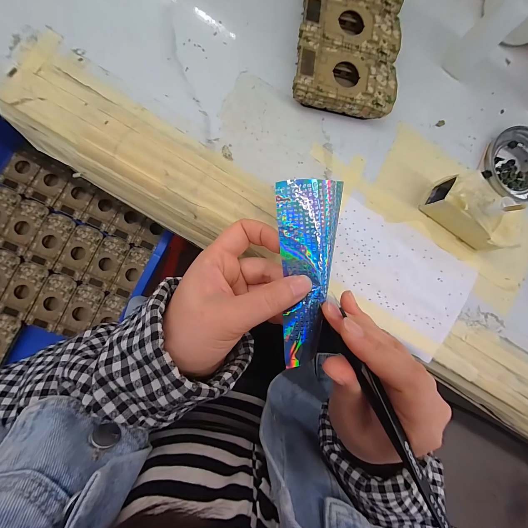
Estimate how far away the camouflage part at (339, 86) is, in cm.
23.4
